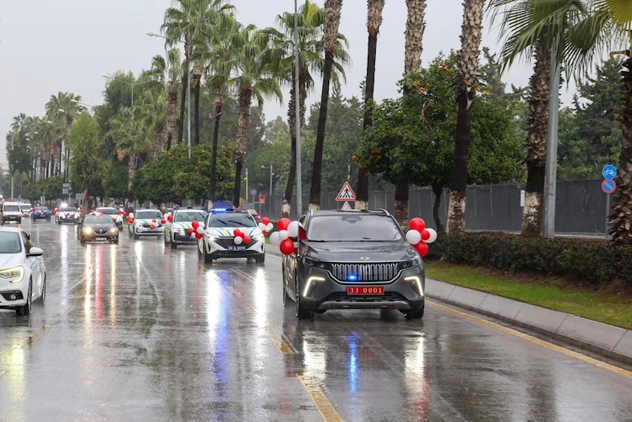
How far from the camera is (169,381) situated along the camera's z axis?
9.77 m

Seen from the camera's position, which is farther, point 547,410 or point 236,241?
point 236,241

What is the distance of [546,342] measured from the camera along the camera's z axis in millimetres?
13141

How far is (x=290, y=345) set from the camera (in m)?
12.5

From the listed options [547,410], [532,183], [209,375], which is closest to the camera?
[547,410]

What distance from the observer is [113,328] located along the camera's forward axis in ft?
47.3

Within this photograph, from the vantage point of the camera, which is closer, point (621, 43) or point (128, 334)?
point (128, 334)

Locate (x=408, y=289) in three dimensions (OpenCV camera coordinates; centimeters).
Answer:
(142, 121, 1485)

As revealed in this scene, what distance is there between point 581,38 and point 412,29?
13.9m

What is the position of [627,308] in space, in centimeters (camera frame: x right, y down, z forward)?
(500, 156, 1548)

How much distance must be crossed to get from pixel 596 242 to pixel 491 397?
35.8ft

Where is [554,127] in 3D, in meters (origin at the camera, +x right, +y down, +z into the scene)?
(5.34, -1.86, 21.66)

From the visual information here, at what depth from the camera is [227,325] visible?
14.8m

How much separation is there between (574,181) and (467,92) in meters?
19.0

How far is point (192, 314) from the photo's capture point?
1638cm

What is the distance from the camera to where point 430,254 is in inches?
1080

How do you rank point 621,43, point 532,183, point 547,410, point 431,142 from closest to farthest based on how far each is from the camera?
point 547,410, point 621,43, point 532,183, point 431,142

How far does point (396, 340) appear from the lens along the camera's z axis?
1316 centimetres

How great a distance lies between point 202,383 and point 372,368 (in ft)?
6.62

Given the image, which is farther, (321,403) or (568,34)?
(568,34)

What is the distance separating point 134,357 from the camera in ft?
37.4

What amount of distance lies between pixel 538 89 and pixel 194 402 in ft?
55.0

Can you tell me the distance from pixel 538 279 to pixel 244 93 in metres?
39.2
